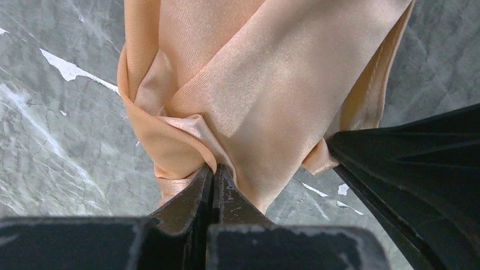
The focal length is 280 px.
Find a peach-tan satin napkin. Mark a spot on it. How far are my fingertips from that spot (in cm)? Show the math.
Where the fingertips would meet: at (215, 169), depth ≈ 14.9 cm
Peach-tan satin napkin: at (255, 60), depth ≈ 11.6 cm
Ahead = object depth - fingertip depth = 11.6 - 14.9 = -3.3 cm
Right of the fingertips ≈ 1.8 cm
Down from the fingertips ≈ -4.9 cm
Distance = √(ahead² + right² + down²) = √((-3.3)² + 1.8² + (-4.9)²) = 6.2 cm
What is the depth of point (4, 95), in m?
0.157
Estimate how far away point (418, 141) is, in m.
0.106
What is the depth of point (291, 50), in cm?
11.5
